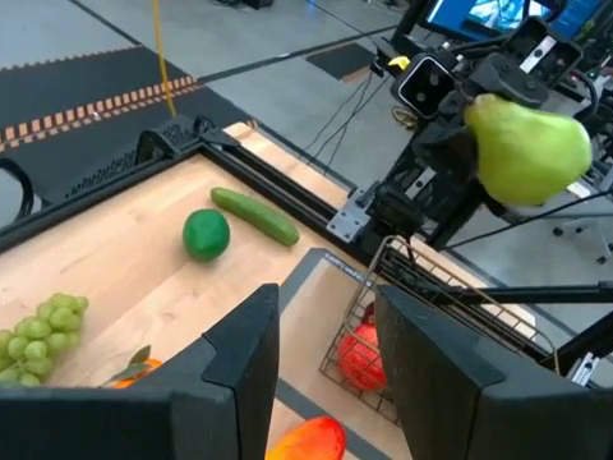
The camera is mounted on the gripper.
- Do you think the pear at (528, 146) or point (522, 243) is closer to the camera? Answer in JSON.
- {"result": "pear at (528, 146)"}
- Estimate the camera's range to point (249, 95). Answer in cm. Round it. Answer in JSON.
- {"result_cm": 294}
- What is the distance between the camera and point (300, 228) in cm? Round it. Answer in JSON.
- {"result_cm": 74}
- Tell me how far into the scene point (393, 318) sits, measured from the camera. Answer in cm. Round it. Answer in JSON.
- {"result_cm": 9}
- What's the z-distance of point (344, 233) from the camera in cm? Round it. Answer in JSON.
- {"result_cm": 75}
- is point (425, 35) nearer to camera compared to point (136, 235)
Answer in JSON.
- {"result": false}
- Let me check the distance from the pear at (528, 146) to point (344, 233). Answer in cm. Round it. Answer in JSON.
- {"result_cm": 48}
